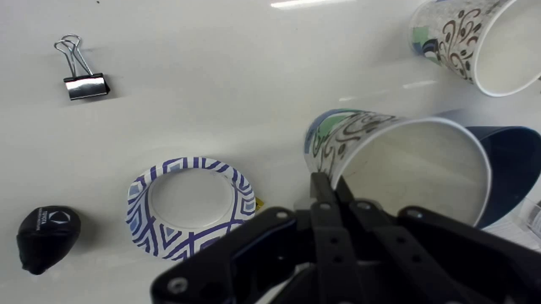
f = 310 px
Seen from the camera, the binder clip at column 86, row 84 lies at a depth of 28.9 centimeters.
From where the picture was taken, pixel column 74, row 171 is about 33.8 centimeters away.
Relative to the camera, pixel column 487, row 68 sits at a depth of 31.0 centimeters.
